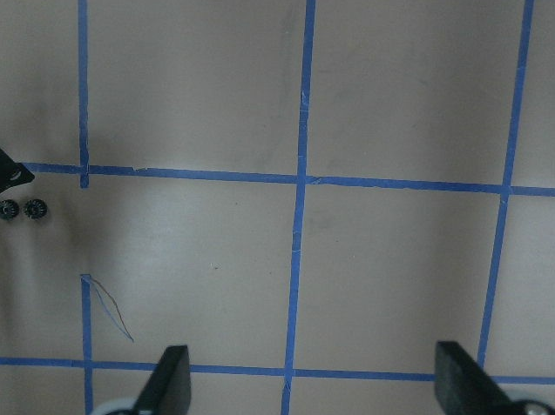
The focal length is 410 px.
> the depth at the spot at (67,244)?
~473 millimetres
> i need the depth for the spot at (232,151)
~457 millimetres
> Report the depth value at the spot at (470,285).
~488 millimetres
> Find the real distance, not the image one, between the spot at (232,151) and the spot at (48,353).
~336 millimetres
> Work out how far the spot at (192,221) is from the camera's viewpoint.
~470 millimetres
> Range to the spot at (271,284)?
~484 millimetres
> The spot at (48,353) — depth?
~496 millimetres
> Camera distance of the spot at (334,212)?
~471 millimetres
